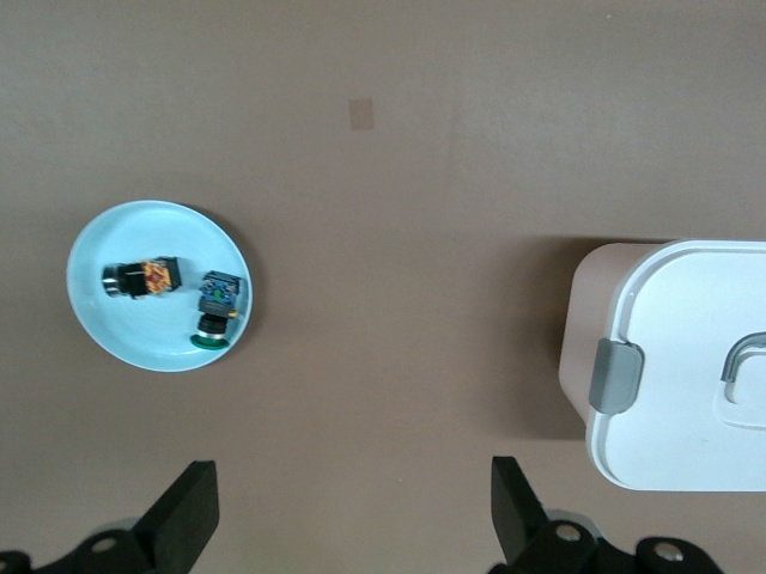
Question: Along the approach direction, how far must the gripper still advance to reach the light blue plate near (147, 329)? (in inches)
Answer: 13.5

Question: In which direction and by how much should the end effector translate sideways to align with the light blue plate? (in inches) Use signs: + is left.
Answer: 9.9

